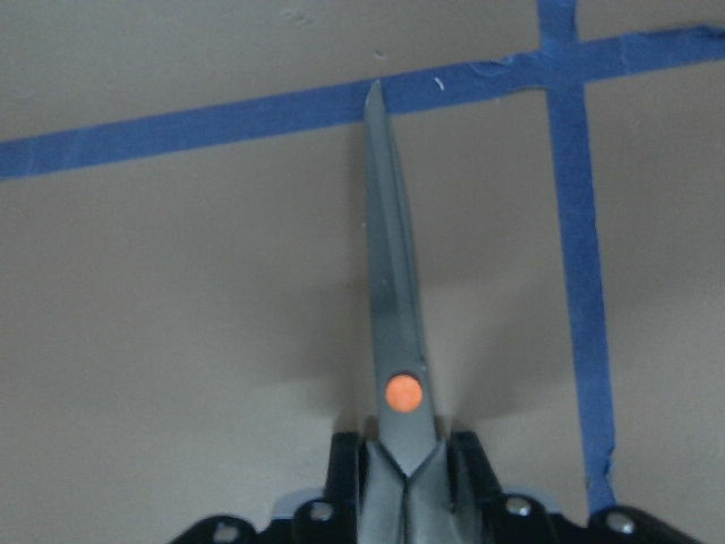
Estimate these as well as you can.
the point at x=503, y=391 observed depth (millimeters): 150
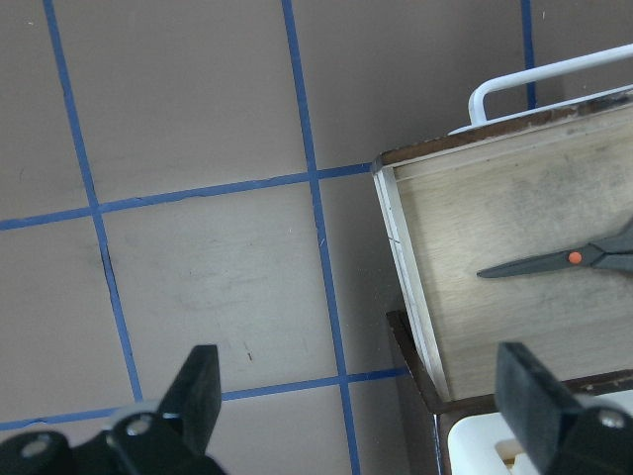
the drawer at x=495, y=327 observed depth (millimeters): 394
